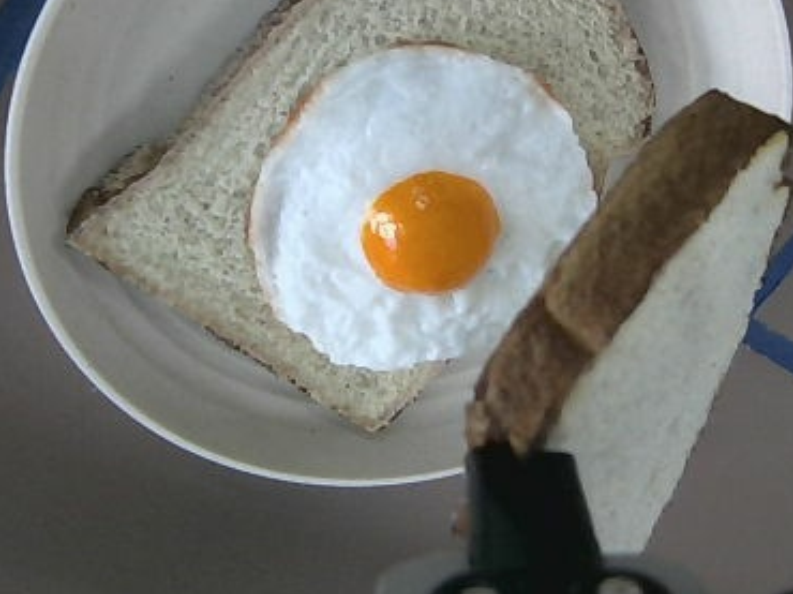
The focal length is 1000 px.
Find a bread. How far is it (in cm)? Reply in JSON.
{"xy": [605, 372], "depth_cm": 15.7}
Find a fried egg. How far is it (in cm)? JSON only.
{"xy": [425, 185], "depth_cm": 24.5}
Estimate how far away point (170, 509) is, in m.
0.312
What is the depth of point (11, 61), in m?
0.238
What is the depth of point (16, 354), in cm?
27.4
